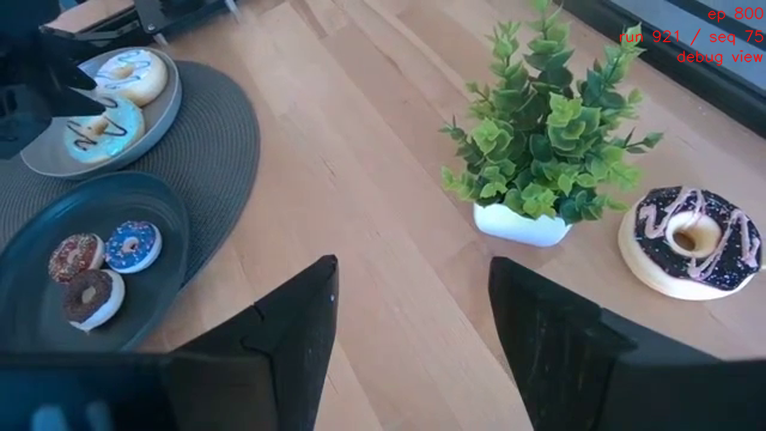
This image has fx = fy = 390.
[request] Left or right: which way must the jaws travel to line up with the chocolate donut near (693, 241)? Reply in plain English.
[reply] That's right.
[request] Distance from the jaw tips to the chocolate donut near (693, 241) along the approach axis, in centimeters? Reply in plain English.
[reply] Close to 14.8 centimeters.
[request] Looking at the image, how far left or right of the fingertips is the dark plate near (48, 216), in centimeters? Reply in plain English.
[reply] 33.2 centimeters left, approximately.
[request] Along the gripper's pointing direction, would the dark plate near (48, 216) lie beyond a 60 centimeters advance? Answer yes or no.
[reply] no
